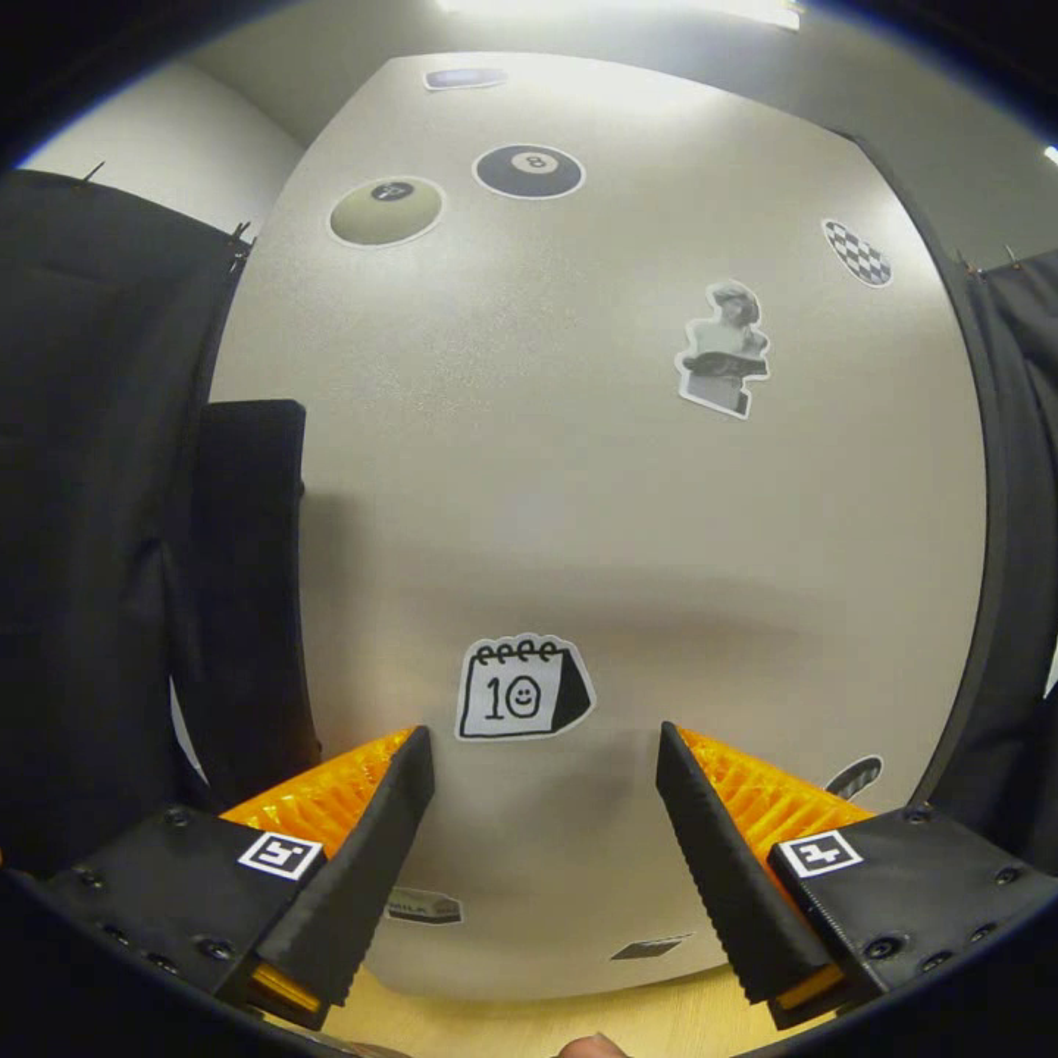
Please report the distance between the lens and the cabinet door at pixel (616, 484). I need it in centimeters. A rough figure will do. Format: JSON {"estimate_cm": 15}
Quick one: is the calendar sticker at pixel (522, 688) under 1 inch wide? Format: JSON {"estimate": false}
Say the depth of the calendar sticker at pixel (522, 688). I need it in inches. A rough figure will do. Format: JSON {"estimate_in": 6}
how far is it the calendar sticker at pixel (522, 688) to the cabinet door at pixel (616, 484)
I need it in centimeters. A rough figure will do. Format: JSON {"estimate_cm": 8}
